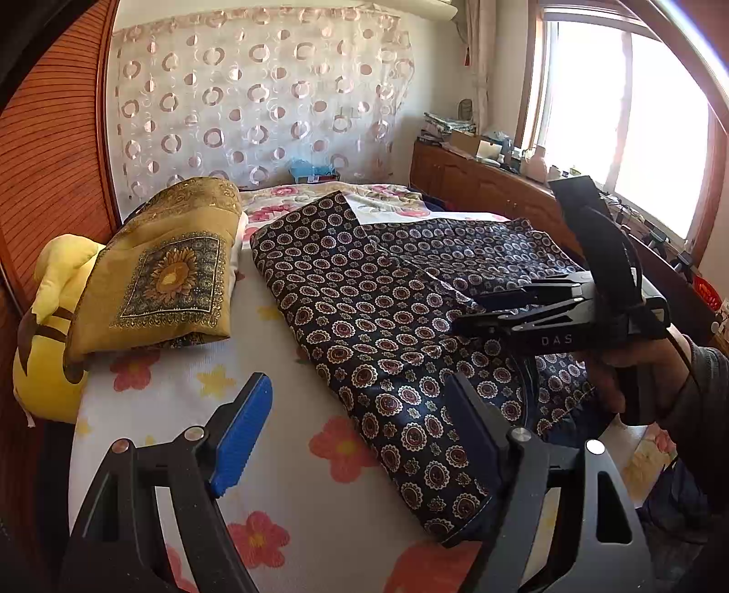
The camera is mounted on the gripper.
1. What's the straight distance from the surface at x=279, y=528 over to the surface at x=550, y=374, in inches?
8.5 in
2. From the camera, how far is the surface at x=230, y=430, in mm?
74 mm
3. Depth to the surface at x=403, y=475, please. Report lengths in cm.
12.7 cm
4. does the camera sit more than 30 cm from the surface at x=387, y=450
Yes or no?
no
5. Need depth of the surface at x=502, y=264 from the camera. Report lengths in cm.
32.4 cm
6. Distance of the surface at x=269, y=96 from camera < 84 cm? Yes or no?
no
